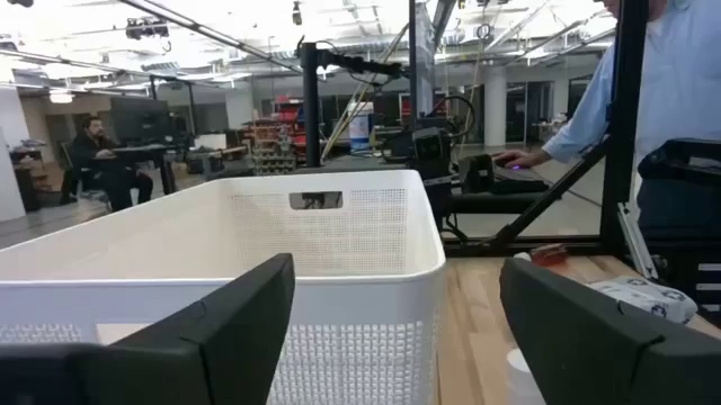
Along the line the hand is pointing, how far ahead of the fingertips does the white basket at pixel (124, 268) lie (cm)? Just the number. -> 20.1
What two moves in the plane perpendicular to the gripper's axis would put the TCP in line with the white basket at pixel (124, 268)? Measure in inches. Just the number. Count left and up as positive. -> (+9.2, -4.5)
